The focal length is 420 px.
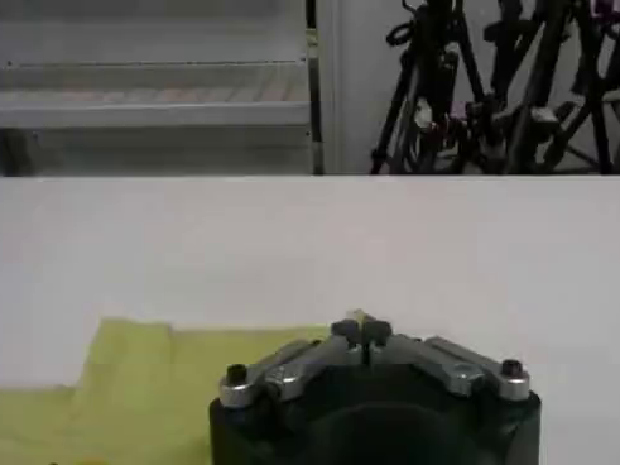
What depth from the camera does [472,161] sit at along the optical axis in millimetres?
990

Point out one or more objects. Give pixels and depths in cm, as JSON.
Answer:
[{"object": "cloth", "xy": [131, 378], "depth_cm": 21.1}]

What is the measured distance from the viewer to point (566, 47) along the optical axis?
99.6 cm

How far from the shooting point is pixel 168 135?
1.263m

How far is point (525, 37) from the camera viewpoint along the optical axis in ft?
2.791

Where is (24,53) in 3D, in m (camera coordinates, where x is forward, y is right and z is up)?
(1.204, -0.762, 0.479)

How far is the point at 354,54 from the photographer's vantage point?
47.97 inches

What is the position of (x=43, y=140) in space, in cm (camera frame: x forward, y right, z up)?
(130.4, -77.7, 26.7)

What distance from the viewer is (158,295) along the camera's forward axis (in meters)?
0.266

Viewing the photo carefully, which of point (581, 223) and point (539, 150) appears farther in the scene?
point (539, 150)

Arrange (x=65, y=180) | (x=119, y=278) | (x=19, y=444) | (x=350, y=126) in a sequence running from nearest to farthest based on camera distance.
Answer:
(x=19, y=444) < (x=119, y=278) < (x=65, y=180) < (x=350, y=126)

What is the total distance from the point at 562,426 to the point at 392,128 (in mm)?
1057

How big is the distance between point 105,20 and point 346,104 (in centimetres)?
67.1

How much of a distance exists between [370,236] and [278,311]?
97 millimetres

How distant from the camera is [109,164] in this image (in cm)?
132.6

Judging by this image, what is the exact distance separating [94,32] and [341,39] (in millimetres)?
656

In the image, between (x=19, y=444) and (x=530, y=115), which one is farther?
(x=530, y=115)

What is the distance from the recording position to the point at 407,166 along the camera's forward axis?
925 millimetres
